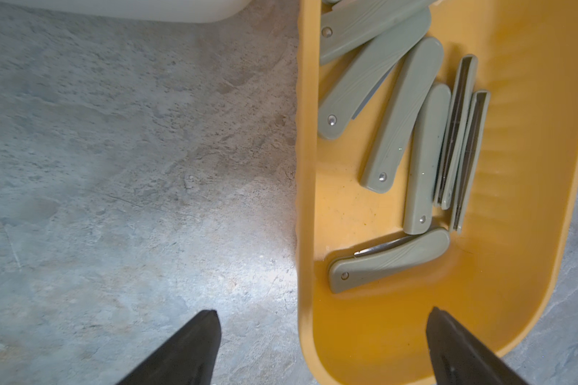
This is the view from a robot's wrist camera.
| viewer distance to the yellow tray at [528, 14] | 156 mm. |
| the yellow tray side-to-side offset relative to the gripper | Right by 131 mm. |
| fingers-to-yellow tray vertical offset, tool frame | Up by 107 mm. |
